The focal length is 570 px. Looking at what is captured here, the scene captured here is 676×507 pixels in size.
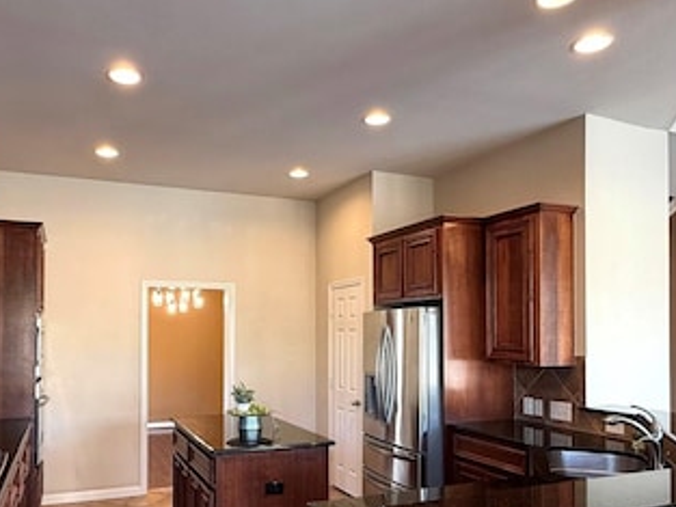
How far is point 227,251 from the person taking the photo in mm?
5741

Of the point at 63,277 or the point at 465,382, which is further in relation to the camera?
the point at 63,277

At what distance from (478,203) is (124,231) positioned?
318 centimetres

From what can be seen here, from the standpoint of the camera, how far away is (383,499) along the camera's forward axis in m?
2.00

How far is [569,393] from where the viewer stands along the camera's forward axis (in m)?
3.95

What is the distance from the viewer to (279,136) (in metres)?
4.22

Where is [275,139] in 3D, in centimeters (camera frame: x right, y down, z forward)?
(-48, -80, 426)

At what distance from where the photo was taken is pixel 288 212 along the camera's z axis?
240 inches

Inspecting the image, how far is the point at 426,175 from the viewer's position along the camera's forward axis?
213 inches

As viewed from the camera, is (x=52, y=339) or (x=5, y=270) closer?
(x=5, y=270)

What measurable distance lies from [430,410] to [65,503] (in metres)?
3.33

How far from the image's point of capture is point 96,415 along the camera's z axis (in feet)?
16.2

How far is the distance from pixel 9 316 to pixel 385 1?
319 centimetres

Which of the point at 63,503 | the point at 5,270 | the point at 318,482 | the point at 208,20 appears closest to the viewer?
the point at 208,20

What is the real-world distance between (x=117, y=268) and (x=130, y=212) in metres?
0.55

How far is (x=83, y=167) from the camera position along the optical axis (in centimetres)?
481

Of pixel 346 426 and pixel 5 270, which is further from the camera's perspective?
pixel 346 426

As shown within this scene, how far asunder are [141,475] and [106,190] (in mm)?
2699

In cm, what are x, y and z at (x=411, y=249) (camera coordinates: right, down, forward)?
(54, -1, 451)

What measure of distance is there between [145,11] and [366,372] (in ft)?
10.3

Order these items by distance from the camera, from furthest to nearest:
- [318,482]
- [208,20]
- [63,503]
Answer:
[63,503] > [318,482] > [208,20]

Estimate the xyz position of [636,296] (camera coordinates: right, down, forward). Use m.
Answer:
(1.98, 0.32, 4.08)

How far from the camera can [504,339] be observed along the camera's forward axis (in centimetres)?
407
